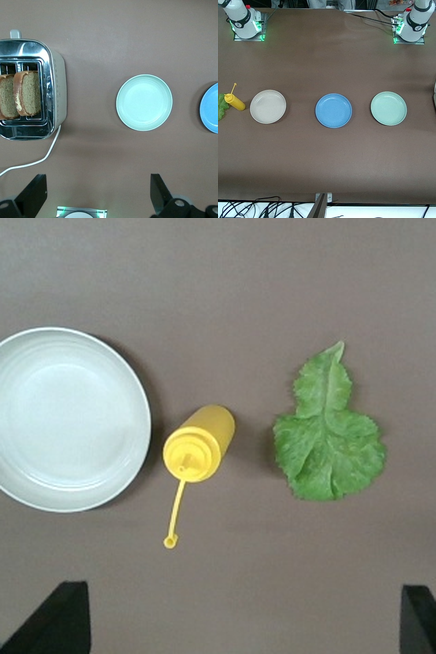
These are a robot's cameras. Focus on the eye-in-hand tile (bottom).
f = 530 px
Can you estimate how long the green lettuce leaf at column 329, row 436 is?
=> 14 centimetres.
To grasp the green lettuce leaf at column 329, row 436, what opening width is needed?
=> 9 centimetres.
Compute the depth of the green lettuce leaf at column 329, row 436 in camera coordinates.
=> 56 centimetres.
